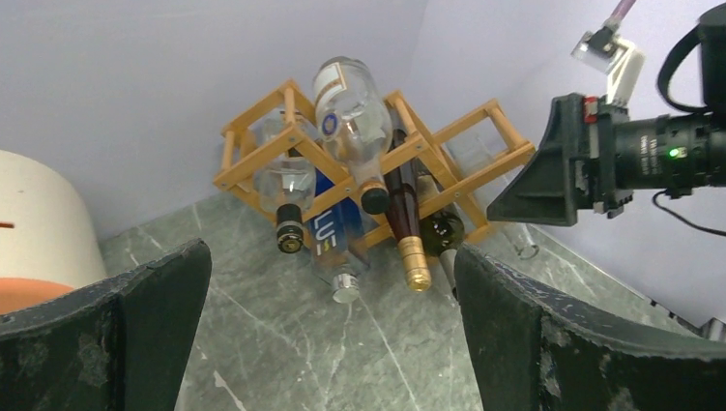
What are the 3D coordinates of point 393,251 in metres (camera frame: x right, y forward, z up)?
(0.050, 0.684, -0.075)

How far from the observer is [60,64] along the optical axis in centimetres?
43.5

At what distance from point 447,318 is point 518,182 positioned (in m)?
0.30

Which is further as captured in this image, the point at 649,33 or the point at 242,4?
the point at 649,33

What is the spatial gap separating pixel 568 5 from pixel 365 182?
20.08 inches

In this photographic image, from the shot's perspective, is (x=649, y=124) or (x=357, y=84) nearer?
(x=649, y=124)

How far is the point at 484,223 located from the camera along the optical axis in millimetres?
627

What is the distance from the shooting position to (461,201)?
59.4cm

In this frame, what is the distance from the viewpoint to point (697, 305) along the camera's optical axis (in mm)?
720

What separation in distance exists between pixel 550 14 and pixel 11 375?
81.1 centimetres

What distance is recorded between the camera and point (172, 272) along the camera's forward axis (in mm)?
114

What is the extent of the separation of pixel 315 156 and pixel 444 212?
21.8 centimetres

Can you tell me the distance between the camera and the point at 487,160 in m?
0.64

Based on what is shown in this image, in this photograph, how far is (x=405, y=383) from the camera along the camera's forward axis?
519 millimetres

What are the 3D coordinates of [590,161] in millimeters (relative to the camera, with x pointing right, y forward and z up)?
(183, 340, 36)

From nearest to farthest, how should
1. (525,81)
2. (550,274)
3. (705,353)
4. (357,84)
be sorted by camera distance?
(705,353), (357,84), (550,274), (525,81)

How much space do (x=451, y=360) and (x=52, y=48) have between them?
594 millimetres

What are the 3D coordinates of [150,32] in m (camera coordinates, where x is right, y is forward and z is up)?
(-0.255, 0.485, 0.207)

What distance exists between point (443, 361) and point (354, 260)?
0.18 m

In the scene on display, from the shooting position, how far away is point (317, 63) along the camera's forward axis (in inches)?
28.13

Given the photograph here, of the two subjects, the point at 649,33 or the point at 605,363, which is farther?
the point at 649,33

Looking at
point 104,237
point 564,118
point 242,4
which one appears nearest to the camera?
point 564,118

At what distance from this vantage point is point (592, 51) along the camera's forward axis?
0.35 m
